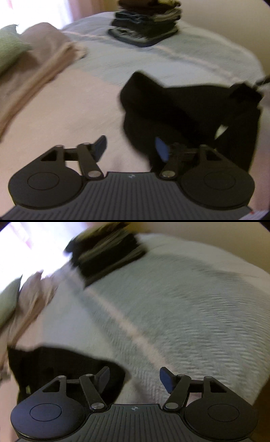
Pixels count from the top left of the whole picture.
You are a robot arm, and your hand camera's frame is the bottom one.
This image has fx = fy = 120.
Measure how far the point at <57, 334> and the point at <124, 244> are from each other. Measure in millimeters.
Roughly 477 mm.
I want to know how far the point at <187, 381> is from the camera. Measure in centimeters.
Roughly 8.3 cm.
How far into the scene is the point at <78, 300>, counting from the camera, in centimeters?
Roughly 48.5 cm.
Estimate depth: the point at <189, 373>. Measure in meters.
Roughly 0.189 m.
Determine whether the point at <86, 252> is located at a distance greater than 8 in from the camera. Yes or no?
Yes.
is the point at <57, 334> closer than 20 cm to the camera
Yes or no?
No.
